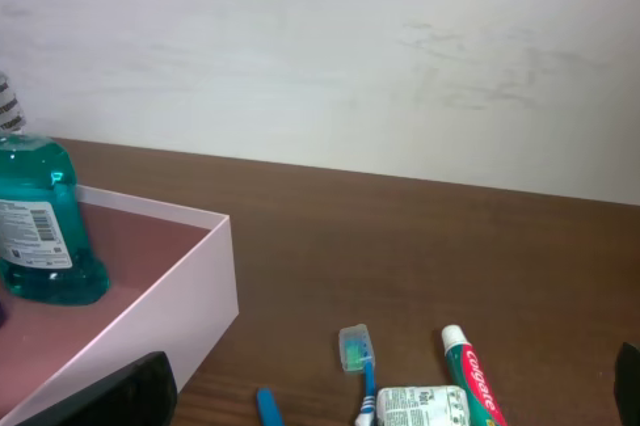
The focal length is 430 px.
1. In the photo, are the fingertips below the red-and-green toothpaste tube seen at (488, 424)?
No
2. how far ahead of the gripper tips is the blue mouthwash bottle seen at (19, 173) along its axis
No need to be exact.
190 mm
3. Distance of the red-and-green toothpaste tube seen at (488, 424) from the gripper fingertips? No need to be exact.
199 mm
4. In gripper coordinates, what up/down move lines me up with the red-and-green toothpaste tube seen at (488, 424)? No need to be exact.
Down 150 mm
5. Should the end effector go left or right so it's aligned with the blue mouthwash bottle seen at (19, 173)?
Left
